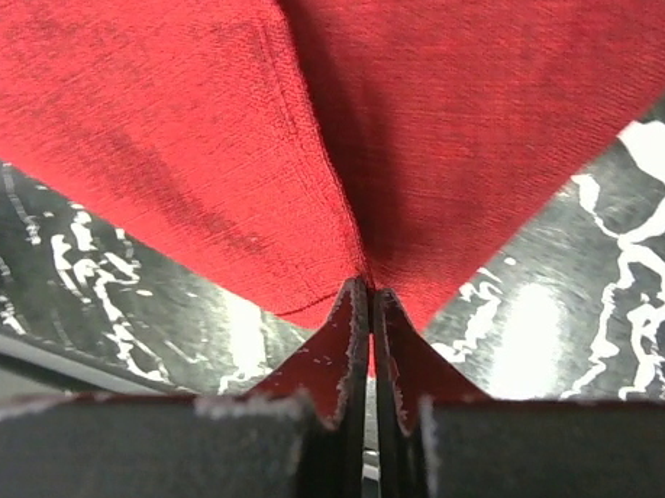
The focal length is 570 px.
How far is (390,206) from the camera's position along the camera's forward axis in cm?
15.5

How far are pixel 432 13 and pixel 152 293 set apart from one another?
18.2 cm

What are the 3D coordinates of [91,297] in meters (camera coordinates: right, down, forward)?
(-0.114, 0.023, 0.282)

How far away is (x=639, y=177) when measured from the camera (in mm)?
141

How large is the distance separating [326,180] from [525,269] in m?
0.069

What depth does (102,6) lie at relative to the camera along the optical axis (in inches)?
6.28

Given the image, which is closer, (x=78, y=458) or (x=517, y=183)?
(x=78, y=458)

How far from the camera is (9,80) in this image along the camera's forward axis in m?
0.182

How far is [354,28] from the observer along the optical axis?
5.42 inches

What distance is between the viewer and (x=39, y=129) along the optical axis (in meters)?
0.186

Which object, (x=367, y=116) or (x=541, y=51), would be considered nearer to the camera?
(x=541, y=51)

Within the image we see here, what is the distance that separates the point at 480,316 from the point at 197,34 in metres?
0.124

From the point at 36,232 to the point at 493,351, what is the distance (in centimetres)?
20.8

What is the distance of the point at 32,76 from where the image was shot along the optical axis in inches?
7.02

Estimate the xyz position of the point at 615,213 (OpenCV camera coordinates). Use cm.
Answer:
(7.8, -1.0, 15.0)

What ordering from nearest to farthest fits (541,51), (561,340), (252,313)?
(541,51) → (561,340) → (252,313)

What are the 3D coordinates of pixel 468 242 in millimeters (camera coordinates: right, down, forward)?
(38, -2, 156)

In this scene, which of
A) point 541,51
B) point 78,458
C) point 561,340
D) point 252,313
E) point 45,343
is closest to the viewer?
point 78,458

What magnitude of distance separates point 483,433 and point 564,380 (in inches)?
7.00

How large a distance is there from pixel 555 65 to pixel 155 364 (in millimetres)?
241

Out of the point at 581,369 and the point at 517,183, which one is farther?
the point at 581,369

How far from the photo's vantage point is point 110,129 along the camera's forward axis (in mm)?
175

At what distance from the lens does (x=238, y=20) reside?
0.476 feet
